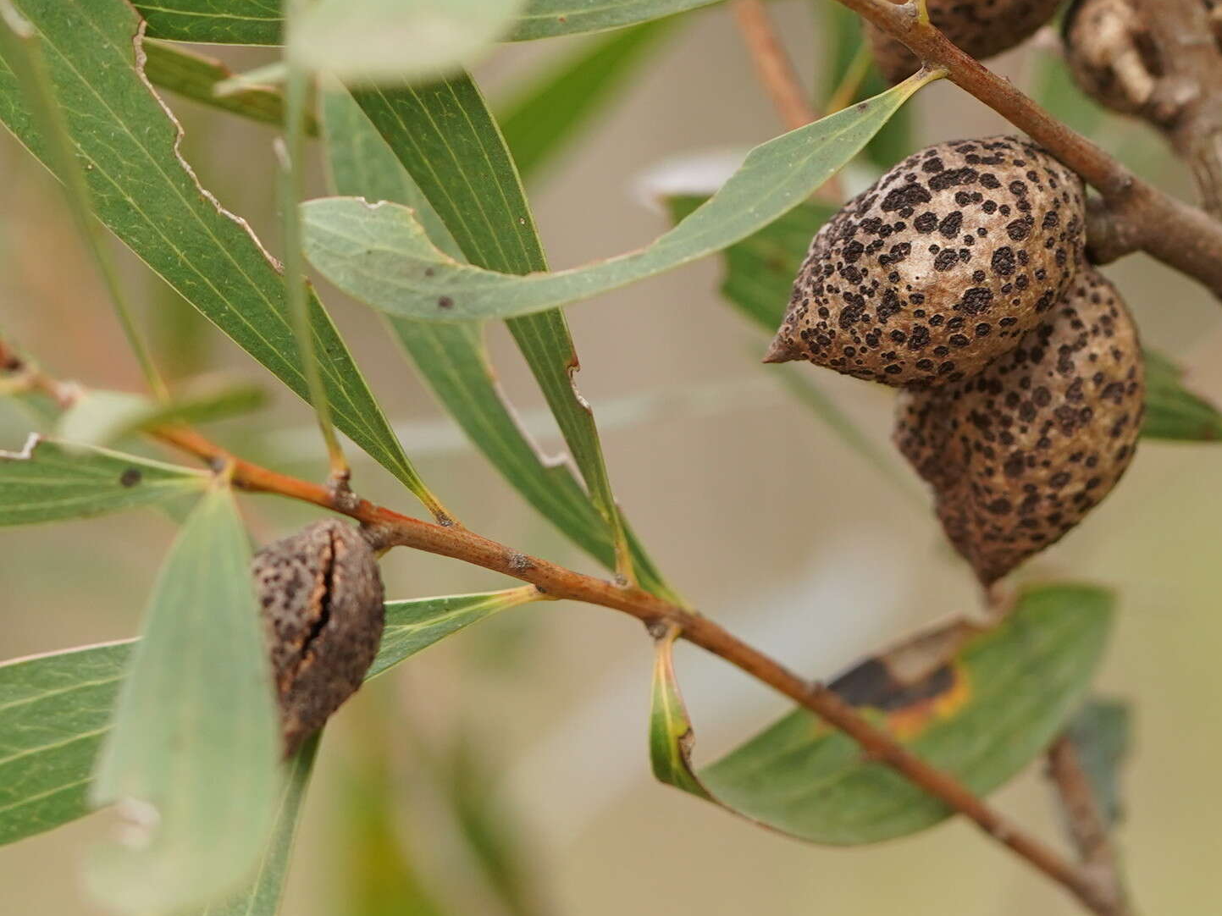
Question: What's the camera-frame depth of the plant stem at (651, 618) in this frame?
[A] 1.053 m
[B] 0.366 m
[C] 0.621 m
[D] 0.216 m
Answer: D

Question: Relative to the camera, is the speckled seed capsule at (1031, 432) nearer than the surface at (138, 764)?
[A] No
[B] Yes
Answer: A

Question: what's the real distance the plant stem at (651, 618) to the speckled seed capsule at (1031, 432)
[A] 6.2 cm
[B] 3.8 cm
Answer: B

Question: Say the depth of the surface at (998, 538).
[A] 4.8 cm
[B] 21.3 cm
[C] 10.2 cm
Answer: B

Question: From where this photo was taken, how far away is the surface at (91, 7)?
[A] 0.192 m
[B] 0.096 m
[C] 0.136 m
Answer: A

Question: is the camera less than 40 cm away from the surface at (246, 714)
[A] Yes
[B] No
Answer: A

